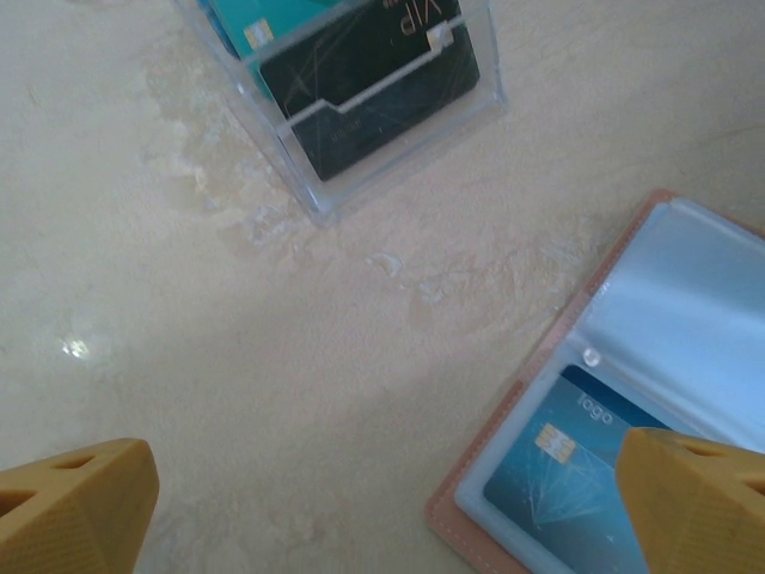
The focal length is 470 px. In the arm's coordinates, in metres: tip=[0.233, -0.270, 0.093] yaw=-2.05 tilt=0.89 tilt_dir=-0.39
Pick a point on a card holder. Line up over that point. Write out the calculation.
Card holder: pixel (678, 284)
Where the gripper would land: (404, 473)
Gap right in the picture: about 0.104 m
Gap up in the picture: about 0.065 m
Picture right, in the arm's axes = (cos(yaw), sin(yaw)) = (cos(-2.05), sin(-2.05)) = (-0.461, -0.887)
Picture up, in the arm's axes = (-sin(yaw), cos(yaw)) = (0.887, -0.461)
Move = gap right * picture right + gap up * picture up = 0.104 * (-0.461, -0.887) + 0.065 * (0.887, -0.461) = (0.010, -0.122) m
Target = tip + move = (0.233, -0.270) + (0.010, -0.122) = (0.243, -0.392) m
Length of the move = sqrt(0.010^2 + (-0.122)^2) = 0.122 m
Already lined up (within 0.02 m)? 0.122 >= 0.02, so no
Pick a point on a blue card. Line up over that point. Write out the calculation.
Blue card: pixel (554, 483)
Where the gripper would land: (404, 473)
Gap right in the picture: about 0.049 m
Gap up in the picture: about -0.003 m
Picture right, in the arm's axes = (cos(yaw), sin(yaw)) = (cos(-2.05), sin(-2.05)) = (-0.461, -0.887)
Picture up, in the arm's axes = (-sin(yaw), cos(yaw)) = (0.887, -0.461)
Move = gap right * picture right + gap up * picture up = 0.049 * (-0.461, -0.887) + (-0.003) * (0.887, -0.461) = (-0.025, -0.042) m
Target = tip + move = (0.233, -0.270) + (-0.025, -0.042) = (0.208, -0.312) m
Length of the move = sqrt((-0.025)^2 + (-0.042)^2) = 0.049 m
Already lined up (within 0.02 m)? 0.049 >= 0.02, so no
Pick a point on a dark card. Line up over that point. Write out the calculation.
Dark card: pixel (373, 41)
Where the gripper would land: (404, 473)
Gap right in the picture: about -0.008 m
Gap up in the picture: about 0.158 m
Picture right, in the arm's axes = (cos(yaw), sin(yaw)) = (cos(-2.05), sin(-2.05)) = (-0.461, -0.887)
Picture up, in the arm's axes = (-sin(yaw), cos(yaw)) = (0.887, -0.461)
Move = gap right * picture right + gap up * picture up = -0.008 * (-0.461, -0.887) + 0.158 * (0.887, -0.461) = (0.144, -0.066) m
Target = tip + move = (0.233, -0.270) + (0.144, -0.066) = (0.377, -0.336) m
Length of the move = sqrt(0.144^2 + (-0.066)^2) = 0.158 m
Already lined up (within 0.02 m)? 0.158 >= 0.02, so no
